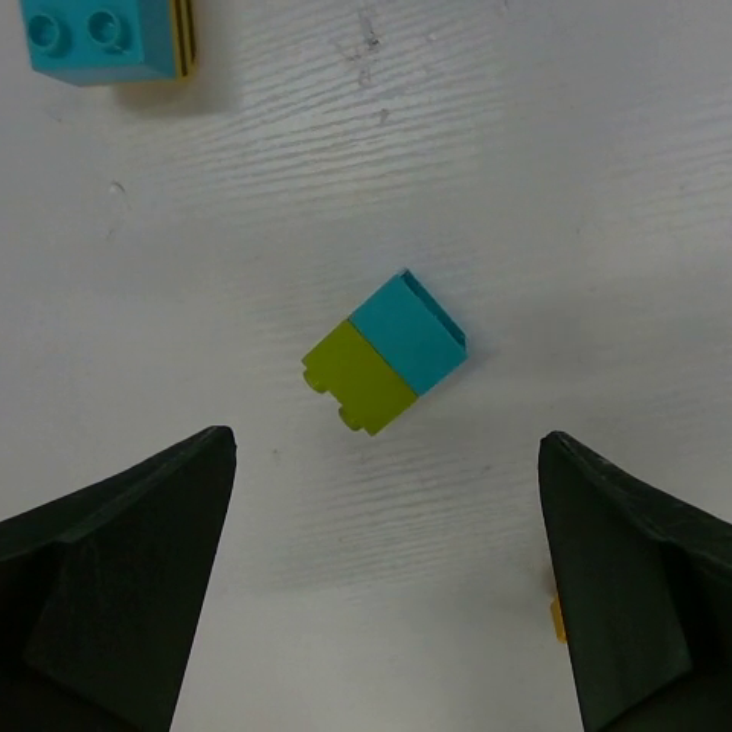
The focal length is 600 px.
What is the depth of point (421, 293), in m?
0.192
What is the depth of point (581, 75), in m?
0.178
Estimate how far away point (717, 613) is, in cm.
6.4
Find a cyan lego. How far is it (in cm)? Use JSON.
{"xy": [83, 41], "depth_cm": 15.1}
